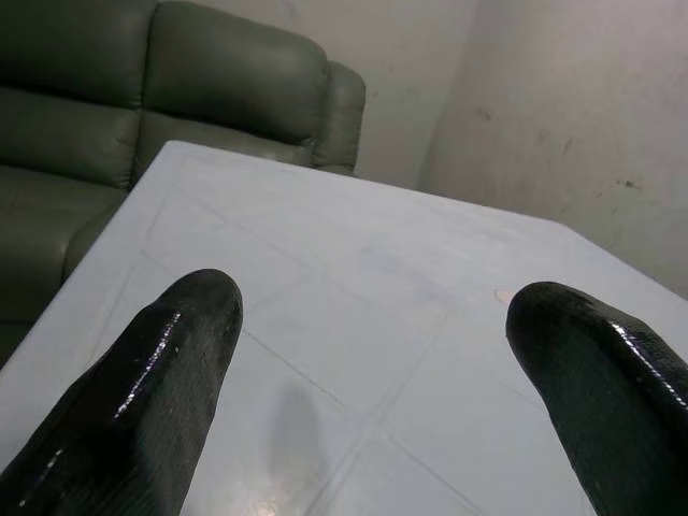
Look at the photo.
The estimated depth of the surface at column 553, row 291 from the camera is 0.09 m.
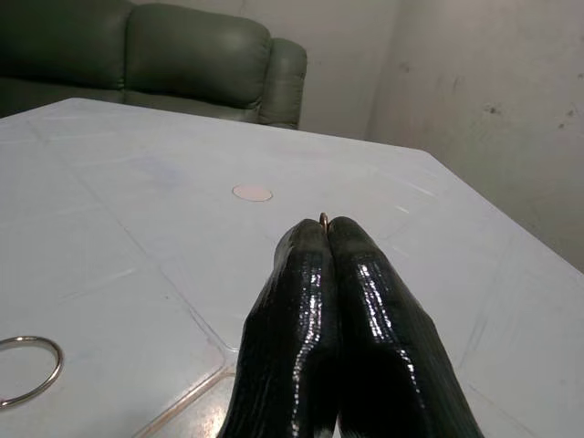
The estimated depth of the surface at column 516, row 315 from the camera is 0.29 m.
